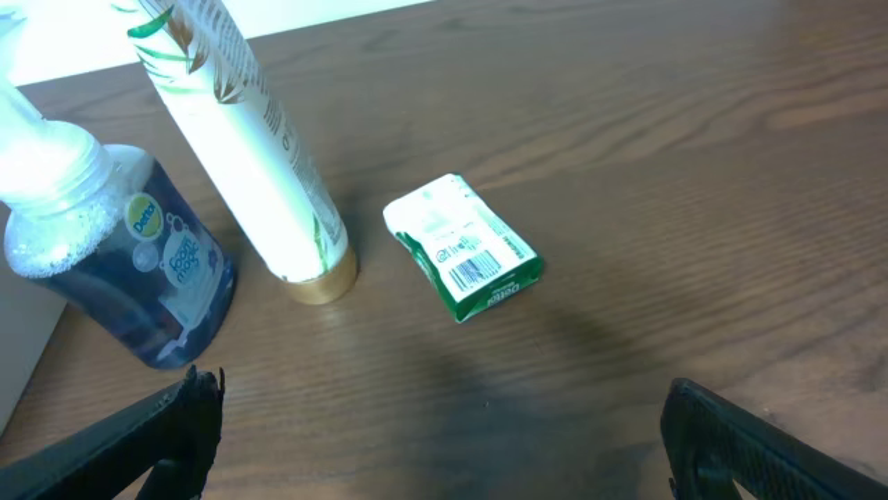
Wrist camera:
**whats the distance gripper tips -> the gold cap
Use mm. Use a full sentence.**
The gold cap lies roughly 178 millimeters from the fingertips.

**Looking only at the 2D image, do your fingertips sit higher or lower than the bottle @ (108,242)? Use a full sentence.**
In the 2D image, the fingertips appear lower than the bottle @ (108,242).

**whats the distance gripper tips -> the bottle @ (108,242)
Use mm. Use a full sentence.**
The bottle @ (108,242) lies roughly 183 millimeters from the fingertips.

